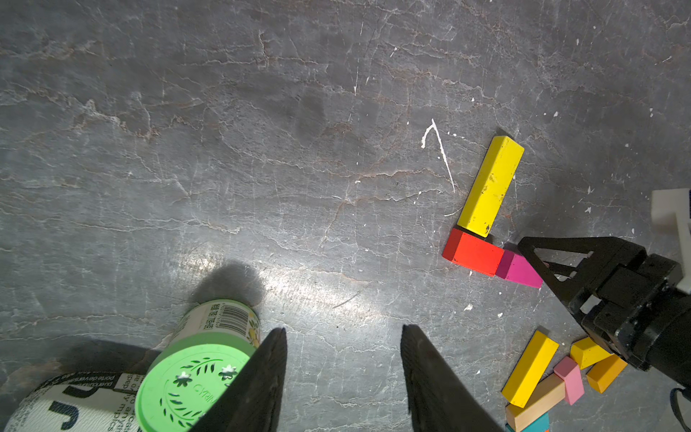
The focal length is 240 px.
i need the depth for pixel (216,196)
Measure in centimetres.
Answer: 17.3
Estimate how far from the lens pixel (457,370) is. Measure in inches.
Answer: 10.9
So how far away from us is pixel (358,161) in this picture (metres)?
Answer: 0.200
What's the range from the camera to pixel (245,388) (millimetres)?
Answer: 64
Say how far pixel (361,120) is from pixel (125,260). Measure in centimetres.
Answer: 19.3
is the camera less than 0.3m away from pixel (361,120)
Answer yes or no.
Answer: yes
